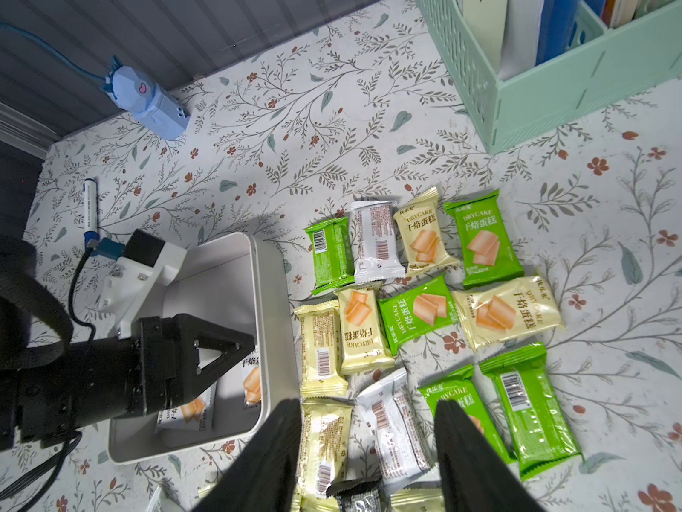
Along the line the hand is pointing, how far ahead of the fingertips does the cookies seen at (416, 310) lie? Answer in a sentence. Only counting the approach direction, the cookies seen at (416, 310) are forward of the fingertip plane by 16 centimetres.
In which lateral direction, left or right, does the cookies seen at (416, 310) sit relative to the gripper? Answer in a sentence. The side of the gripper that the cookies seen at (416, 310) is on is the right.
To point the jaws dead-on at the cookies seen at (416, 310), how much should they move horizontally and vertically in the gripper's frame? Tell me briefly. Move 4 centimetres right and 9 centimetres down.
